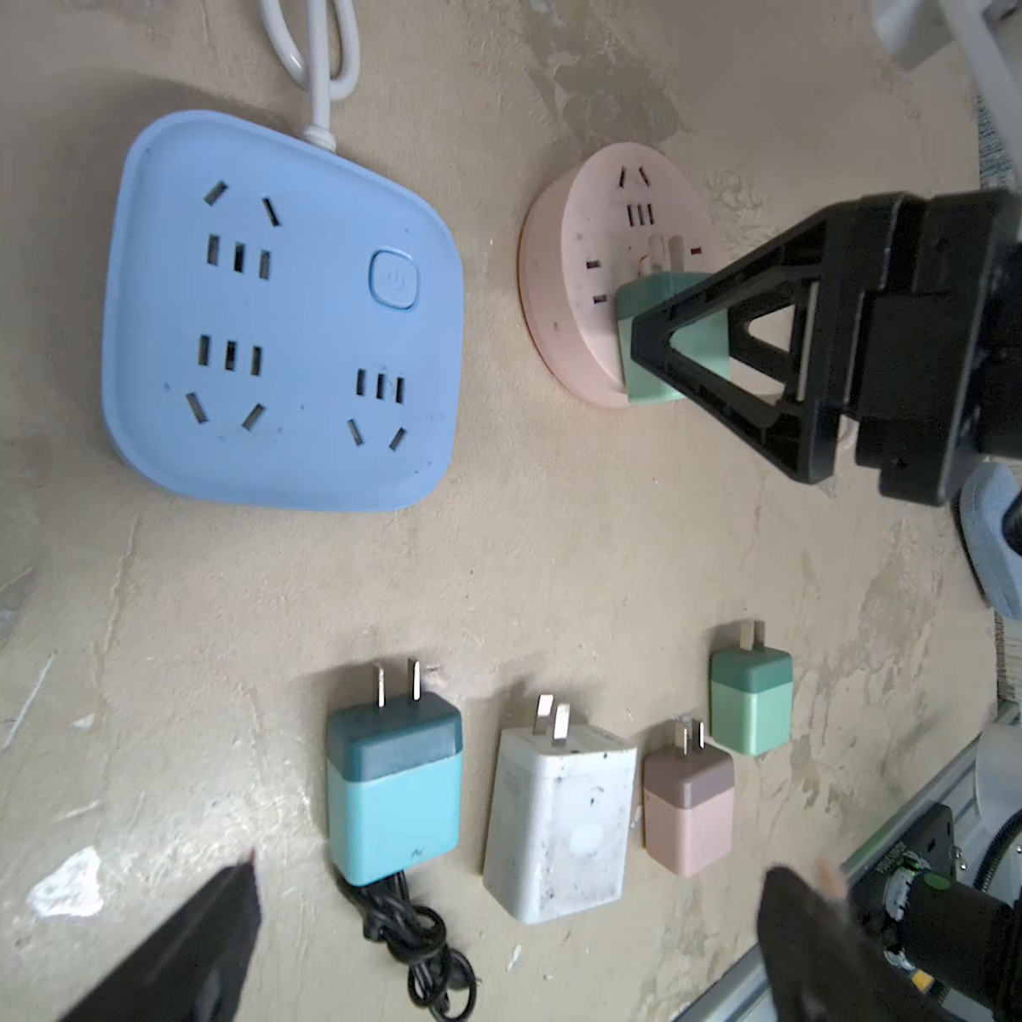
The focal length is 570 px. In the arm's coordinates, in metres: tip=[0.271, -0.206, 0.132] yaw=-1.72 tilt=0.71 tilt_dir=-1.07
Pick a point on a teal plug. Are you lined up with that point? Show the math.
Teal plug: pixel (392, 743)
Going straight down, the gripper lands at: (319, 642)
Gap right in the picture ≈ 0.015 m
Gap up in the picture ≈ -0.028 m
Picture right, in the arm's axes = (cos(yaw), sin(yaw)) = (cos(-1.72), sin(-1.72)) = (-0.149, -0.989)
Picture up, in the arm's axes = (-sin(yaw), cos(yaw)) = (0.989, -0.149)
Move = gap right × picture right + gap up × picture up = 0.015 × (-0.149, -0.989) + (-0.028) × (0.989, -0.149) = (-0.030, -0.011) m
Goal = tip + move = (0.271, -0.206) + (-0.030, -0.011) = (0.241, -0.217) m
Length of the move = √((-0.030)² + (-0.011)²) = 0.032 m
Lined up (within 0.02 m)? 0.032 ≥ 0.02, so no
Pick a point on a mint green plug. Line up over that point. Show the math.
Mint green plug: pixel (749, 686)
Going straight down, the gripper lands at: (319, 642)
Gap right in the picture ≈ 0.216 m
Gap up in the picture ≈ -0.056 m
Picture right, in the arm's axes = (cos(yaw), sin(yaw)) = (cos(-1.72), sin(-1.72)) = (-0.149, -0.989)
Picture up, in the arm's axes = (-sin(yaw), cos(yaw)) = (0.989, -0.149)
Move = gap right × picture right + gap up × picture up = 0.216 × (-0.149, -0.989) + (-0.056) × (0.989, -0.149) = (-0.088, -0.205) m
Goal = tip + move = (0.271, -0.206) + (-0.088, -0.205) = (0.183, -0.411) m
Length of the move = √((-0.088)² + (-0.205)²) = 0.223 m
Lined up already (within 0.02 m)? 0.223 ≥ 0.02, so no
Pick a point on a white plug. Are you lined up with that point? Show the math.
White plug: pixel (562, 796)
Going straight down, the gripper lands at: (319, 642)
Gap right in the picture ≈ 0.080 m
Gap up in the picture ≈ -0.063 m
Picture right, in the arm's axes = (cos(yaw), sin(yaw)) = (cos(-1.72), sin(-1.72)) = (-0.149, -0.989)
Picture up, in the arm's axes = (-sin(yaw), cos(yaw)) = (0.989, -0.149)
Move = gap right × picture right + gap up × picture up = 0.080 × (-0.149, -0.989) + (-0.063) × (0.989, -0.149) = (-0.074, -0.070) m
Goal = tip + move = (0.271, -0.206) + (-0.074, -0.070) = (0.197, -0.276) m
Length of the move = √((-0.074)² + (-0.070)²) = 0.102 m
Lined up (within 0.02 m)? 0.102 ≥ 0.02, so no
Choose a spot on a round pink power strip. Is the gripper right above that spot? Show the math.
Round pink power strip: pixel (619, 225)
Going straight down, the gripper lands at: (319, 642)
Gap right in the picture ≈ 0.128 m
Gap up in the picture ≈ 0.152 m
Picture right, in the arm's axes = (cos(yaw), sin(yaw)) = (cos(-1.72), sin(-1.72)) = (-0.149, -0.989)
Picture up, in the arm's axes = (-sin(yaw), cos(yaw)) = (0.989, -0.149)
Move = gap right × picture right + gap up × picture up = 0.128 × (-0.149, -0.989) + 0.152 × (0.989, -0.149) = (0.131, -0.149) m
Goal = tip + move = (0.271, -0.206) + (0.131, -0.149) = (0.402, -0.355) m
Length of the move = √(0.131² + (-0.149)²) = 0.198 m
Lined up (within 0.02 m)? 0.198 ≥ 0.02, so no
